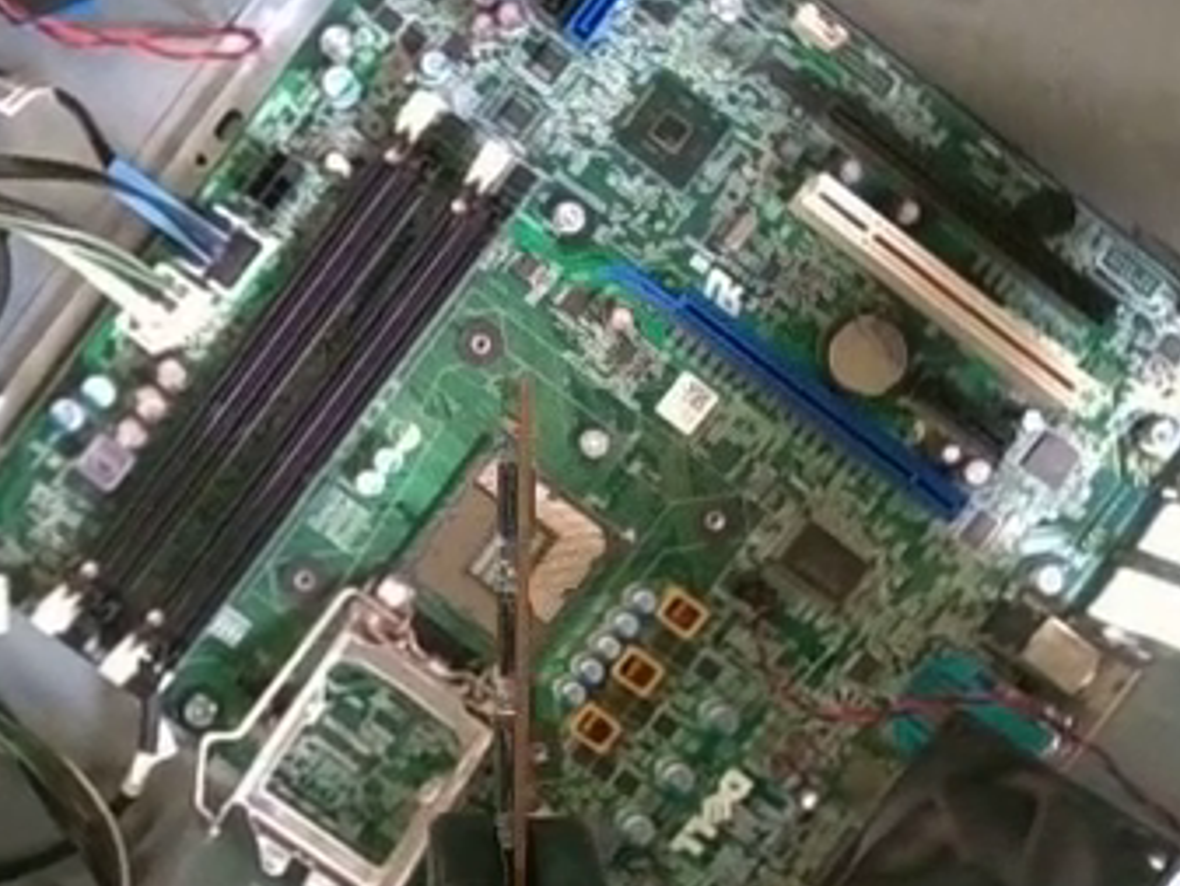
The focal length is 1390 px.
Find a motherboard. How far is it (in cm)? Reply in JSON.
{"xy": [866, 386], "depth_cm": 34.8}
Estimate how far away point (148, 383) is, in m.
0.35
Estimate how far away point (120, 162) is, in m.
0.33
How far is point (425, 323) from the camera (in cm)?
34.3
